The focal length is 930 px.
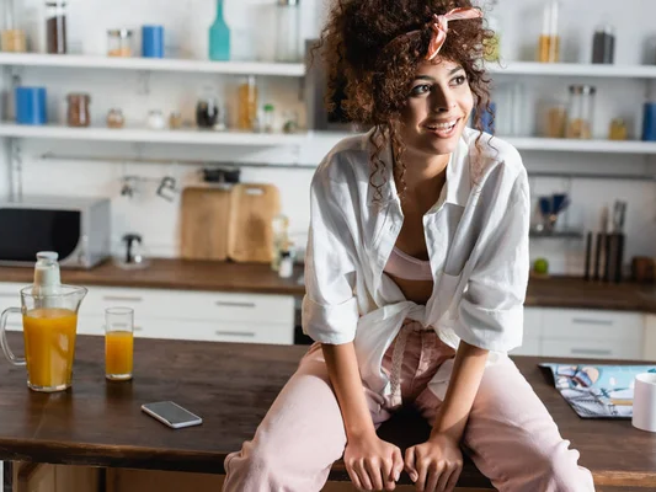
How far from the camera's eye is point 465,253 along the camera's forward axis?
1831 mm

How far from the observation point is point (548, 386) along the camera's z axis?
79.8 inches

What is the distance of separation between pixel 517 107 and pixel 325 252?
2.29 m

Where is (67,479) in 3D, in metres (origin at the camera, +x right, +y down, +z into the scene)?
(-0.56, 0.50, 2.01)

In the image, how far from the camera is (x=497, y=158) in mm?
1800

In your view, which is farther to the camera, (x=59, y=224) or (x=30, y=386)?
(x=59, y=224)

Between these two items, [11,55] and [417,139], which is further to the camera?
[11,55]

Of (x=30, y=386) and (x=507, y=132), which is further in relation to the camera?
(x=507, y=132)

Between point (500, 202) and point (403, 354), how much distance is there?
0.36m

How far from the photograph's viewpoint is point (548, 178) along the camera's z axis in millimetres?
4058

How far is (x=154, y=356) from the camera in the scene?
2166 mm

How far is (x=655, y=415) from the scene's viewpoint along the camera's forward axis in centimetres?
177

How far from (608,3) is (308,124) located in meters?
1.37

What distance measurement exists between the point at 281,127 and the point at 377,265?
2.30 meters

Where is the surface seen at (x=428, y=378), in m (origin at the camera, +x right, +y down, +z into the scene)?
(0.20, 0.27, 1.88)

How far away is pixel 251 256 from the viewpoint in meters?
4.08

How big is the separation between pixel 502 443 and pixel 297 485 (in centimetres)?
37

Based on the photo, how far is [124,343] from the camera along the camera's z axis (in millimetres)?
1970

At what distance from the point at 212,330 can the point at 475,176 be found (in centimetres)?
207

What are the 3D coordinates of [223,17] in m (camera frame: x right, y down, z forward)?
(-0.44, -0.96, 3.91)

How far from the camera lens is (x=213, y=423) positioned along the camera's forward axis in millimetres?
1757
